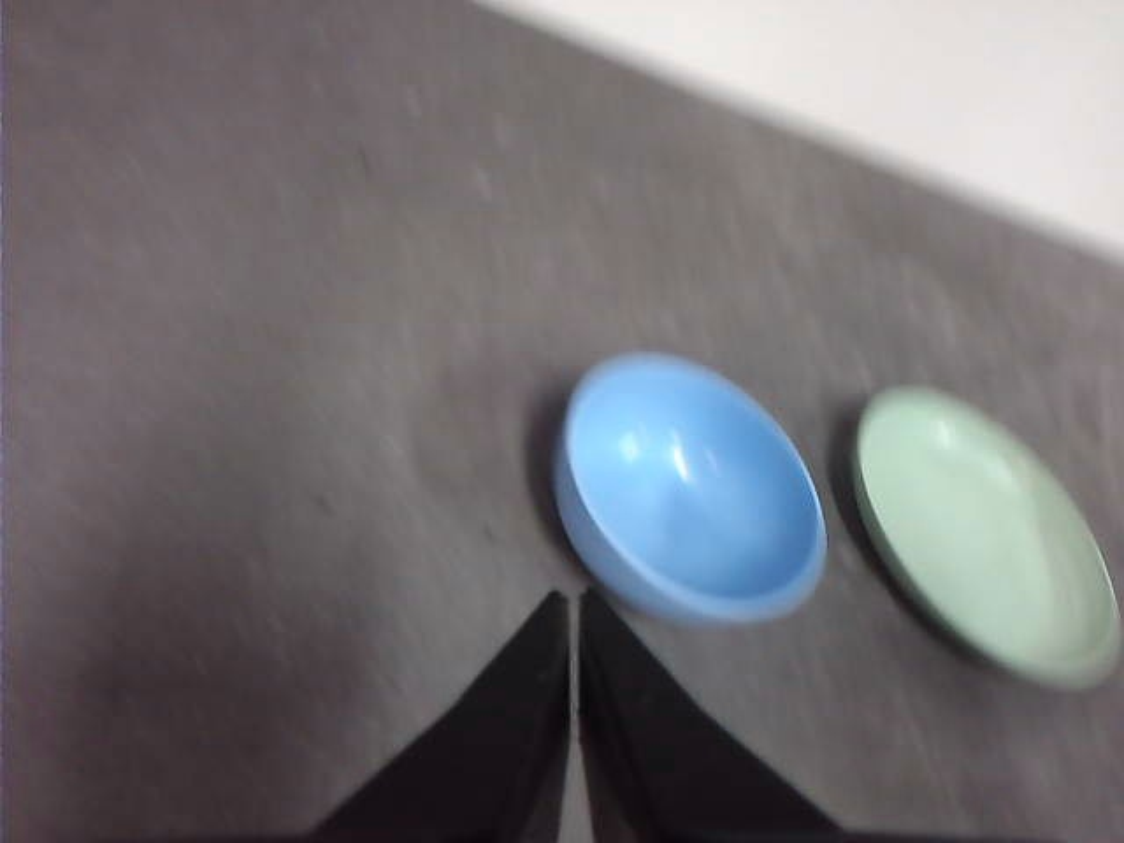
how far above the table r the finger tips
19.5 centimeters

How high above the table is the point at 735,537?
1.8 centimeters

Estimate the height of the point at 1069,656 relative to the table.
1.9 centimeters

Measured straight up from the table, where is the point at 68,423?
0.0 centimeters

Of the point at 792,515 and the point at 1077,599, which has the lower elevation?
the point at 1077,599

